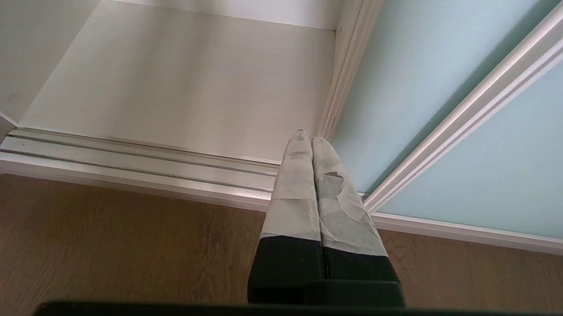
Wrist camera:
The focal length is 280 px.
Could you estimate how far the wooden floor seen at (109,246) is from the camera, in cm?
63.5 cm
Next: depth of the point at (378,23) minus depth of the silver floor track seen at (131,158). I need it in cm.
-40.6 cm
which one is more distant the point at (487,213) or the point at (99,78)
the point at (99,78)
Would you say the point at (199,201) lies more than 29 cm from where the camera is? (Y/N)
Y
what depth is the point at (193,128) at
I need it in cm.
69.1 cm
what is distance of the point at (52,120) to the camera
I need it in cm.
68.1 cm
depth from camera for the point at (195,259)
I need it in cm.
63.4 cm
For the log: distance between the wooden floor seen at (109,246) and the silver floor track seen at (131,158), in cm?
20.5 cm
